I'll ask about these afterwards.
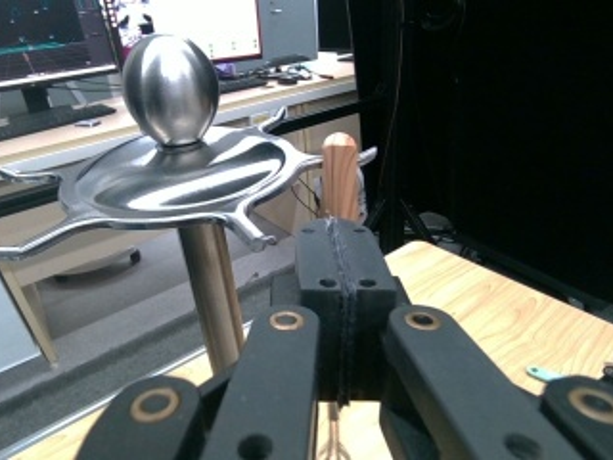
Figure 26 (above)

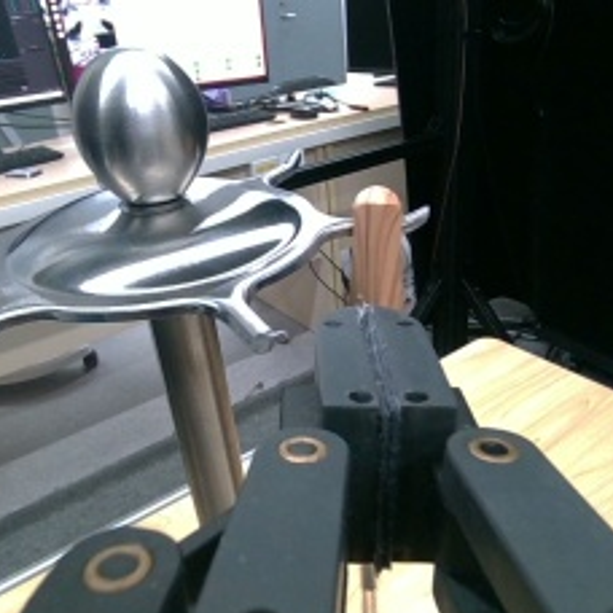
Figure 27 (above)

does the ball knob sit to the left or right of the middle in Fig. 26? left
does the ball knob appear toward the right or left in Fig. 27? left
